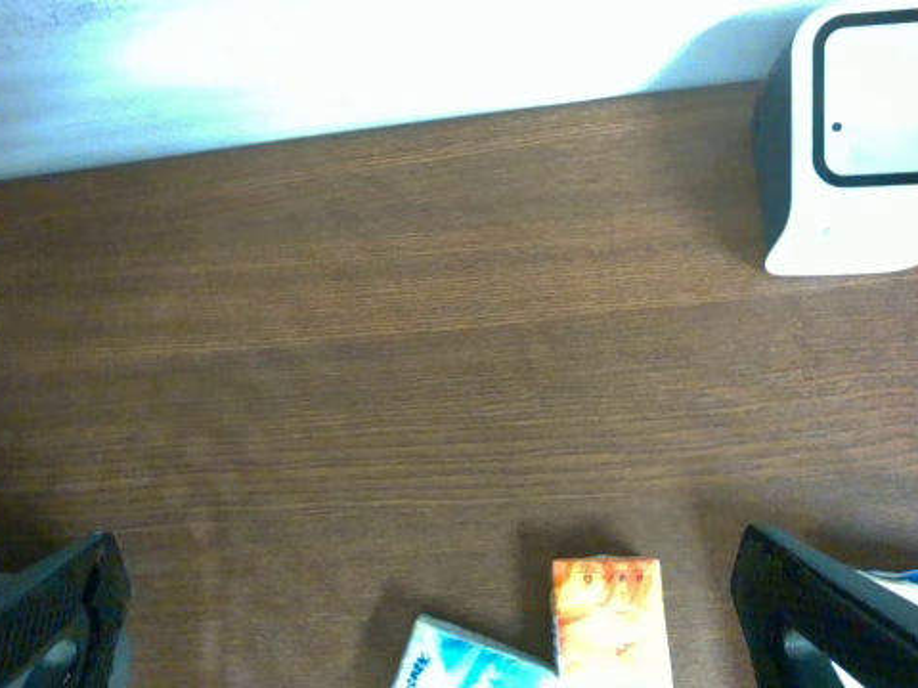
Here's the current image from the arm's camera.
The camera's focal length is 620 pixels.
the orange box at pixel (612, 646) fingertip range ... 9.8 inches
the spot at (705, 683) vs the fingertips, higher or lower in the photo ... lower
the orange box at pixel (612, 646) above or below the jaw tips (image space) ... below
